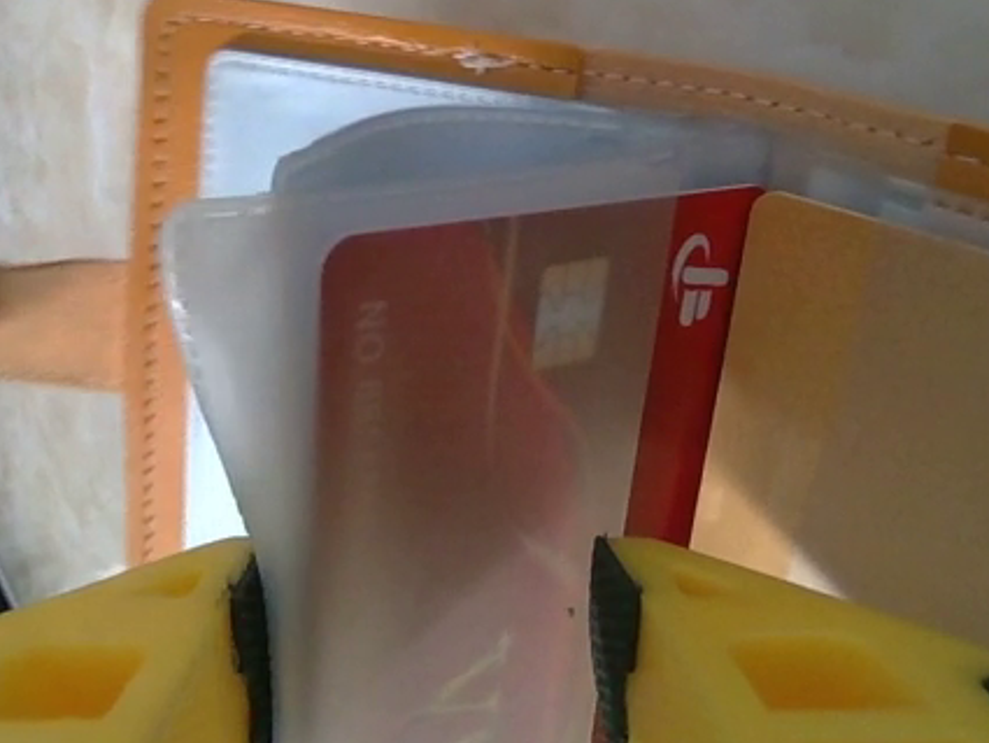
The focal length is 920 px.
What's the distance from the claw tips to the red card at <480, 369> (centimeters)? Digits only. 2.6
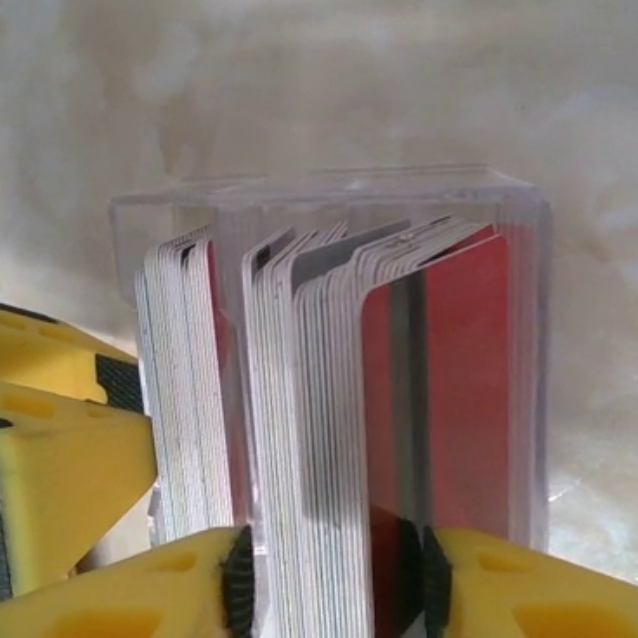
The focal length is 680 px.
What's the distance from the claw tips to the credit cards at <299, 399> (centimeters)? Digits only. 2.7
